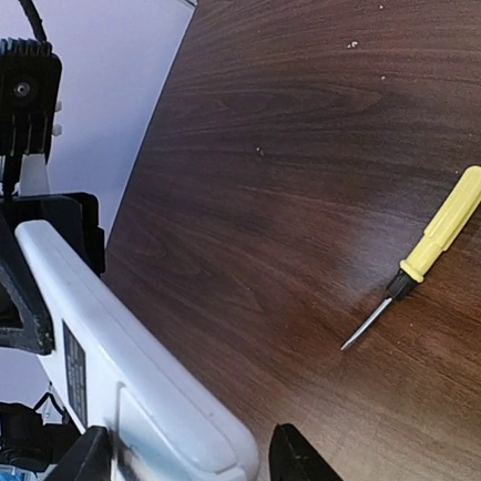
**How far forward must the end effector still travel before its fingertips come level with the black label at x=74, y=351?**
1.8 cm

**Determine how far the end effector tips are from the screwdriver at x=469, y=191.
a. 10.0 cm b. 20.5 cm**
b

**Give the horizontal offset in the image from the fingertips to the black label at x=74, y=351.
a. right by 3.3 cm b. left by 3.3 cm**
b

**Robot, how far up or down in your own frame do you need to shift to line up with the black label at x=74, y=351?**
Up by 1.8 cm

